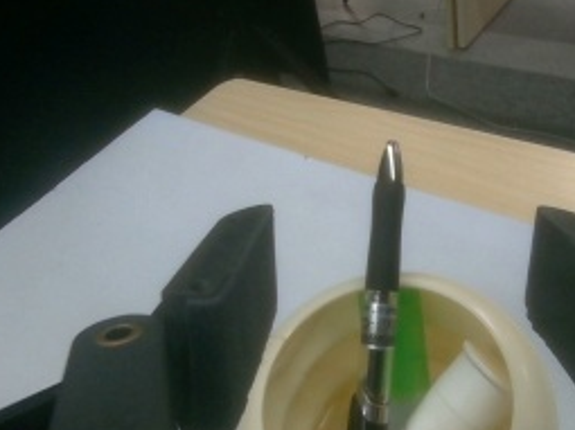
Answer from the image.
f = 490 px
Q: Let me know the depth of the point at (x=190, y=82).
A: About 1.062 m.
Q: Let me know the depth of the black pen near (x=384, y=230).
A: About 0.170 m.
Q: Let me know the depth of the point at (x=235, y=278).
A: About 0.076 m.
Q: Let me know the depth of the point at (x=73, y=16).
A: About 0.833 m.
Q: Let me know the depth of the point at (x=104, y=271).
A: About 0.373 m.
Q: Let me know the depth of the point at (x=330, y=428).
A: About 0.197 m.
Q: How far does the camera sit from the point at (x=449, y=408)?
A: About 0.156 m.
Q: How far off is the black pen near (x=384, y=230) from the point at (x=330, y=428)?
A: About 0.087 m.
